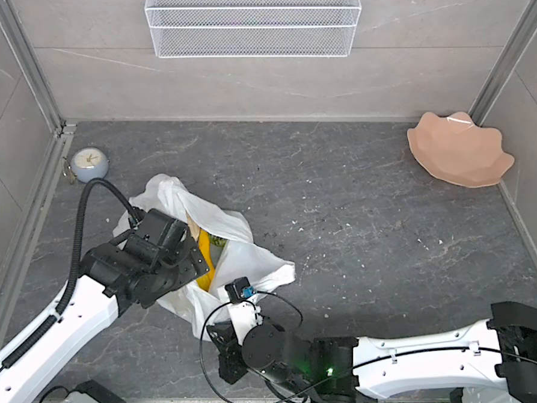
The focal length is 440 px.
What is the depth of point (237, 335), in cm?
66.8
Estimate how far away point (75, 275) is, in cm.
53.1
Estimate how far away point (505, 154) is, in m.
1.091
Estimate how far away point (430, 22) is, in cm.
103.2
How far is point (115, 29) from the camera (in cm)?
104.4
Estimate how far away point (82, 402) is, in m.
0.632
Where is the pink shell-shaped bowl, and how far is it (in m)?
(461, 152), 1.141 m
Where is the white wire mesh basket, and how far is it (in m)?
(325, 22), 0.896 m
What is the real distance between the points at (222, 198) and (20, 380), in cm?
66.9
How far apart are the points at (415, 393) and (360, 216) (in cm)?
37.8
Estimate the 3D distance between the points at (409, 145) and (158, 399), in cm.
80.2
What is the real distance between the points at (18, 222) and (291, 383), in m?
0.807
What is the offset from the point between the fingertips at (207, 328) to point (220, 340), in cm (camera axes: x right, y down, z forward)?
2.5, 1.2, -2.2
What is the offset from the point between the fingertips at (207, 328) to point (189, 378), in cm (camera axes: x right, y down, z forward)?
-3.9, 12.0, 6.7
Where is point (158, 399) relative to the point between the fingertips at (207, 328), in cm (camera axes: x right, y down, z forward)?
-9.3, 14.8, 5.1
